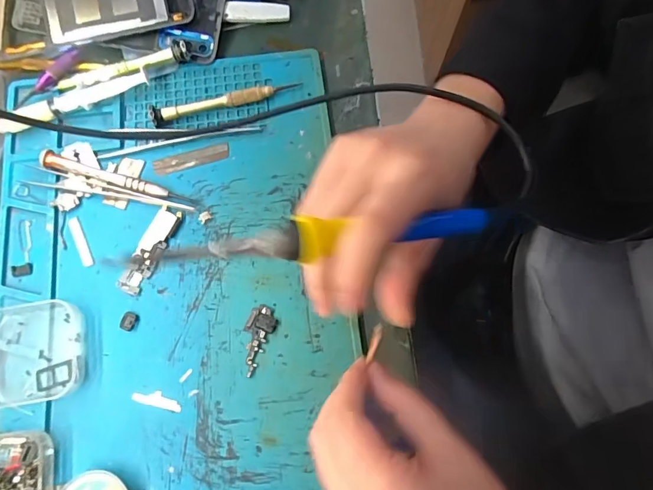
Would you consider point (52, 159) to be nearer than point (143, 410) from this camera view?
No

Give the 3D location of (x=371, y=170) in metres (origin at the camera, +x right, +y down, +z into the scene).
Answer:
(0.022, -0.037, 0.213)

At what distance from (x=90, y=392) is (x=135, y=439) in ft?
0.142

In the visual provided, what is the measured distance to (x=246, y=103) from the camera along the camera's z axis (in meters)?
0.330

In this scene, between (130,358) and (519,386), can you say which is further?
(519,386)

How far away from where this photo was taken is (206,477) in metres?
0.268

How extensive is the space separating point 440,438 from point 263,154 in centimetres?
22.7

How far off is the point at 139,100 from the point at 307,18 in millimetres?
153

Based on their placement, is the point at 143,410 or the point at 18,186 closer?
the point at 143,410

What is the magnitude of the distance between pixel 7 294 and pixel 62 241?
5.0 cm

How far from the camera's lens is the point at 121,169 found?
32.2 cm

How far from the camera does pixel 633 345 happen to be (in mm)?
314

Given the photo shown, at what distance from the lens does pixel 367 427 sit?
19.5 cm

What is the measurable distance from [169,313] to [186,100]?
6.57 inches

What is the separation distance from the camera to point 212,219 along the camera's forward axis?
0.310 m

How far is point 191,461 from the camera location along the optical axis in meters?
0.270

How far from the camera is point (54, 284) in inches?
11.89

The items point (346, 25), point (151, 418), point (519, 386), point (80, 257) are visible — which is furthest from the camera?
point (519, 386)

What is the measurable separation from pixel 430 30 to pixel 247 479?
1.258 meters

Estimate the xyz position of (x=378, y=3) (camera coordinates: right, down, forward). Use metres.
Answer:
(0.208, -0.972, 1.706)

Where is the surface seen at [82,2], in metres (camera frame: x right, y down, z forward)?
(-0.187, -0.186, 0.327)

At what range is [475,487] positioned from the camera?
191mm

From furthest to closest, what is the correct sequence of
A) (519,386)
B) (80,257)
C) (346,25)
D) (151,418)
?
(519,386), (346,25), (80,257), (151,418)
